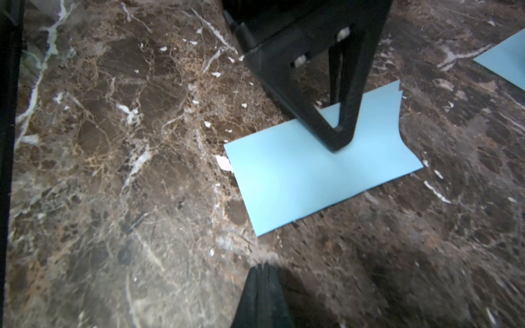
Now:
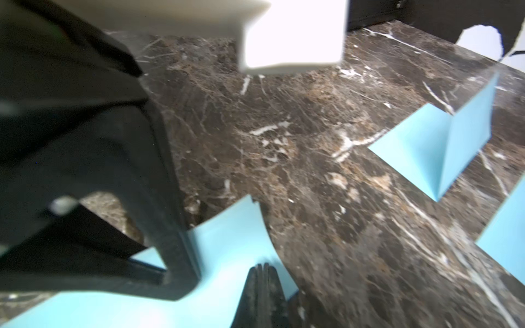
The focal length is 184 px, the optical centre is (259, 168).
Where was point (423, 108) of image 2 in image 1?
out of view
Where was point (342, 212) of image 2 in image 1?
[451, 106]
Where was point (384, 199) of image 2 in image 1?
[490, 99]
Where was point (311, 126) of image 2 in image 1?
[413, 43]
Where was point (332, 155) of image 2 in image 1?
[437, 65]
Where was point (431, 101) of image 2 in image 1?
out of view
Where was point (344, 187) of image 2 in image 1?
[452, 89]
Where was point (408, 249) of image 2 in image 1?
[514, 133]
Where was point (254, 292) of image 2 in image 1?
on the gripper
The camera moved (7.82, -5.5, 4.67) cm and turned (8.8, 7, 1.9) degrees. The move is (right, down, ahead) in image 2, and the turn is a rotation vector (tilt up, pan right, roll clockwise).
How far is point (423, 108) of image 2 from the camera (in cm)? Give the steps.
Same point in image 1: out of view, so can't triangulate
Estimated depth ≈ 19.9 cm
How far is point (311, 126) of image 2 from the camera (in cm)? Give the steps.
Same point in image 1: (413, 43)
Lens distortion: small, but non-square pixels can throw off triangulation
Estimated depth ≈ 17.1 cm
